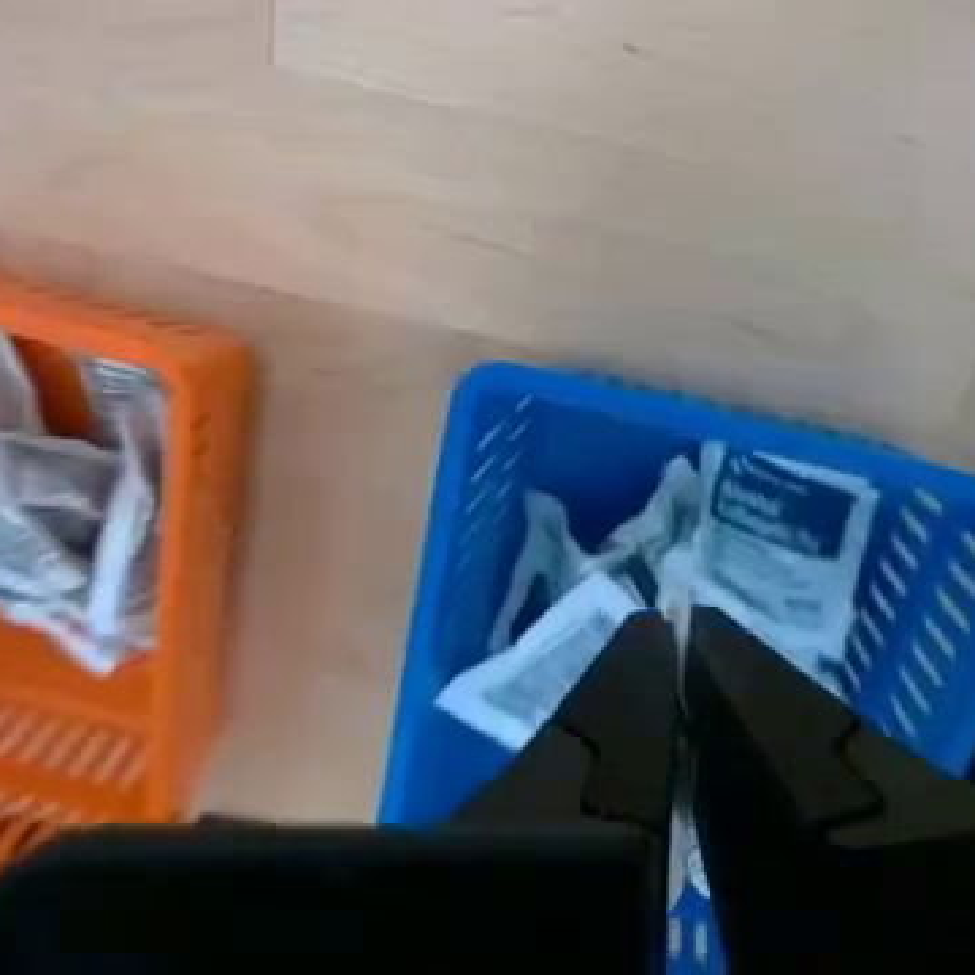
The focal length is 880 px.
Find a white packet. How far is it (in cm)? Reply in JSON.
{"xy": [537, 664], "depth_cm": 19.1}
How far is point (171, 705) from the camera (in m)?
0.19
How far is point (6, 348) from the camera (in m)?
0.20
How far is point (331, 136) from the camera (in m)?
0.19
